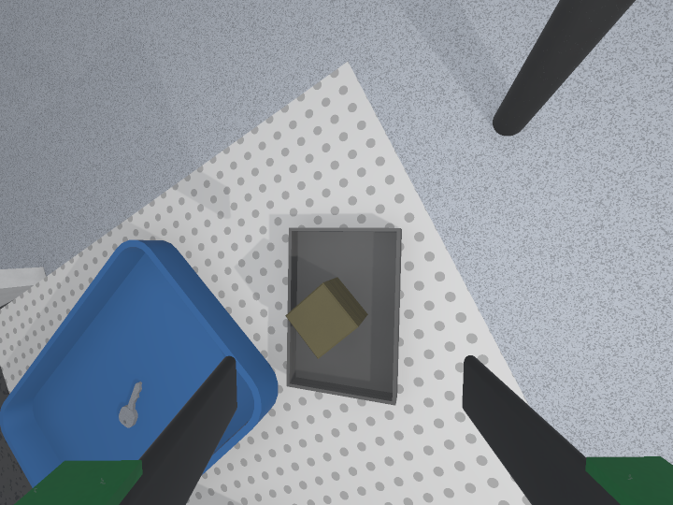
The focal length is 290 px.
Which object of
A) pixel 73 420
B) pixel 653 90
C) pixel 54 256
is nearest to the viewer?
pixel 73 420

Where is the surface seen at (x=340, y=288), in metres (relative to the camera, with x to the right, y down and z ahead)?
(0.003, 0.027, 0.218)

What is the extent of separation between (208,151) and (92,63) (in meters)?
0.783

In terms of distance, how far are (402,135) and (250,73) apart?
0.636m

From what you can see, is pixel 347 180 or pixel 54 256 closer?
pixel 347 180

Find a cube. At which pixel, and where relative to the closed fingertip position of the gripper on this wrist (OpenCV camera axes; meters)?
(326, 316), offset (-0.012, -0.007, 0.085)

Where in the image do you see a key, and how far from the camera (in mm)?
[129,410], 295 mm

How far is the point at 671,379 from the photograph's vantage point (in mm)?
757

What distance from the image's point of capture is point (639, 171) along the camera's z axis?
30.10 inches

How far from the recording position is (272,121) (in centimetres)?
24.9

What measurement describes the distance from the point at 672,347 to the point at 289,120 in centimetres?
111.5

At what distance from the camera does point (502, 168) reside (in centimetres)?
85.6

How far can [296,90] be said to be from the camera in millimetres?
1035

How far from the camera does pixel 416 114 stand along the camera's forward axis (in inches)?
36.27

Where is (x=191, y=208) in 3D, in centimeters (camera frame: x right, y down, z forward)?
(-14.0, -4.3, 27.6)

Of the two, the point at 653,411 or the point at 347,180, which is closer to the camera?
the point at 347,180

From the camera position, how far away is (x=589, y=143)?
0.794 meters

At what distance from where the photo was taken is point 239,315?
26.3 centimetres

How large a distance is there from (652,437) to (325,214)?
1.140 m

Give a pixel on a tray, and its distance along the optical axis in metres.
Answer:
[371,289], 0.225 metres
